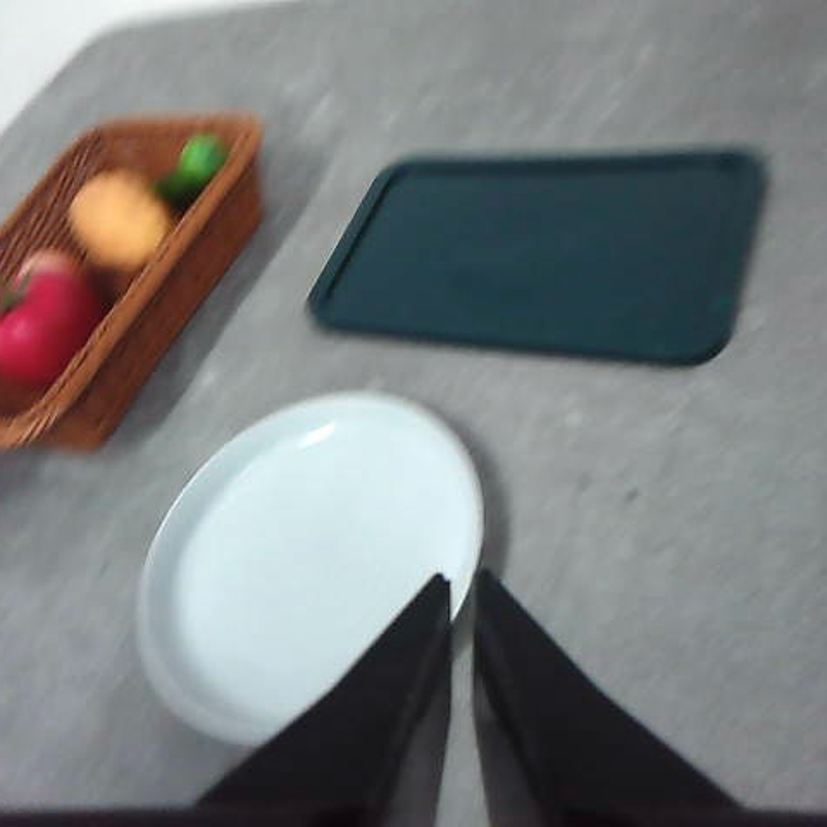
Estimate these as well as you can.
Input: how far is the flat black tray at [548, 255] in front of gripper along the direction its pointing
Output: 0.365 m.
Input: I need to line up with the white plate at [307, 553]. How far sideways?
Output: Left: 0.078 m.
Input: By how much, and which way, is the flat black tray off to the side of the gripper?
Output: Right: 0.054 m.
Input: Depth to the woven brown basket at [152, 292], please.
Output: 0.486 m.
Input: How far does the camera sit from the white plate?
Output: 0.402 m.
Input: Is the woven brown basket left or right of the gripper, and by how much?
Output: Left: 0.191 m.
